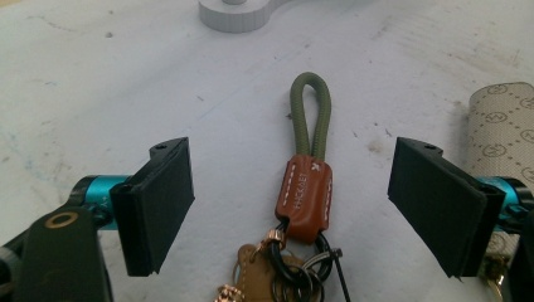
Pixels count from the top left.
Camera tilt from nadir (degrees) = 36 deg
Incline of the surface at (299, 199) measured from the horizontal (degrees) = 3 deg
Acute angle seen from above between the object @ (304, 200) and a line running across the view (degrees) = 82 deg
